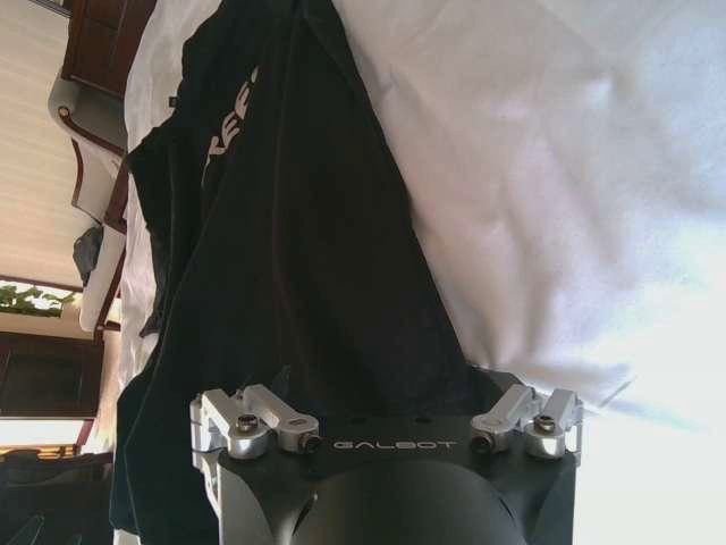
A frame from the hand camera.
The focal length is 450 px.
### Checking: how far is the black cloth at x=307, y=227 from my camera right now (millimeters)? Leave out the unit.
315

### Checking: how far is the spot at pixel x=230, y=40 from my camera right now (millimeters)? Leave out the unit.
547

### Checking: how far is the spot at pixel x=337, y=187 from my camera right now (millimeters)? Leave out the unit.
305

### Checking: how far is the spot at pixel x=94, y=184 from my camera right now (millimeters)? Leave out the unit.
3467

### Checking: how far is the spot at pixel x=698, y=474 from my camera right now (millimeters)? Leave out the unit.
154

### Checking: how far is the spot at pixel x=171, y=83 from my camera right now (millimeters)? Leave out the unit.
836

